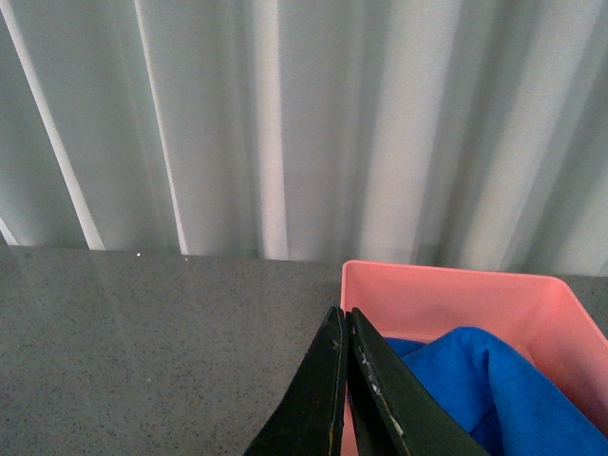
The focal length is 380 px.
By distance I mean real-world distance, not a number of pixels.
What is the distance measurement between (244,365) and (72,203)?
1.409 feet

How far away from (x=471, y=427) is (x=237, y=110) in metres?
0.465

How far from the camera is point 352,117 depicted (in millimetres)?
511

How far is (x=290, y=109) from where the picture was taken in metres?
0.490

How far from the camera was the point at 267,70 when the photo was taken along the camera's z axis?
46.4 centimetres

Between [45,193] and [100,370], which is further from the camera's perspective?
[45,193]

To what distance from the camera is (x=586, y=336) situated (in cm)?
36.7

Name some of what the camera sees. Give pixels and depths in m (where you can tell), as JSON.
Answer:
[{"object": "salmon-pink bin", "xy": [446, 289]}, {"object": "blue towel", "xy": [503, 389], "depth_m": 0.319}]

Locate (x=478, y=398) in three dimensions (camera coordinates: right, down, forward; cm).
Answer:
(15.9, 15.2, 34.3)

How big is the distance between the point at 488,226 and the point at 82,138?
1.966 ft

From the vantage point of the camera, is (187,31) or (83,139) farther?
(83,139)

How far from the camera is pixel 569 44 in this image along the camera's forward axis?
0.406 meters

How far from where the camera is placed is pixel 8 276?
0.572 meters

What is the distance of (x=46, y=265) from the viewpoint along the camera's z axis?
0.596 meters

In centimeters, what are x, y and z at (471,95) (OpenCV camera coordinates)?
(21.3, -17.5, 47.9)

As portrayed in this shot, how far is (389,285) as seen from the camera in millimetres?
460

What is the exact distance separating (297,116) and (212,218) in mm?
221

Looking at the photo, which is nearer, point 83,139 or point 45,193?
point 83,139
